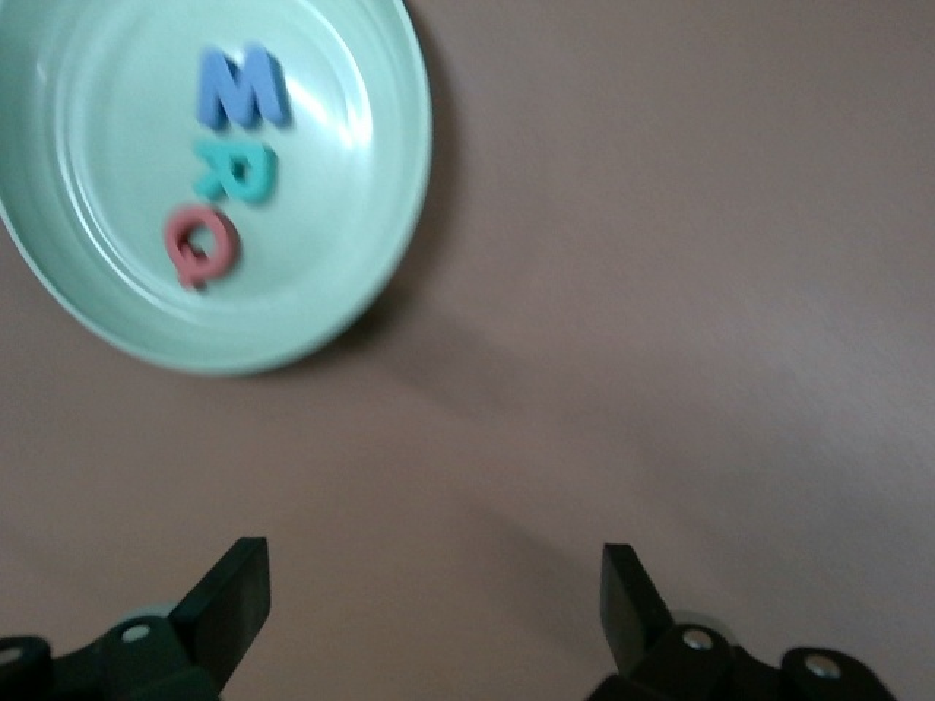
Say how far the tool tip is from the mint green plate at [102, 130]. Answer in a sentence.
That's about 10 inches.

